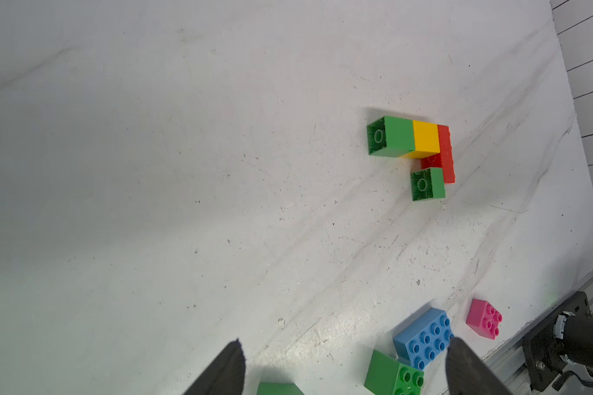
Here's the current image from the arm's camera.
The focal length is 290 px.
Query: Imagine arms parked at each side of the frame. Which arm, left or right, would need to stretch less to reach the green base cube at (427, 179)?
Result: Right
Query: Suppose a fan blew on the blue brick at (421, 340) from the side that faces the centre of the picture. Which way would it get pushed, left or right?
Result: Right
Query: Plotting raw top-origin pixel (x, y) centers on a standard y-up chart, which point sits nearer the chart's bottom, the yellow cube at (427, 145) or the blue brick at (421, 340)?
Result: The yellow cube
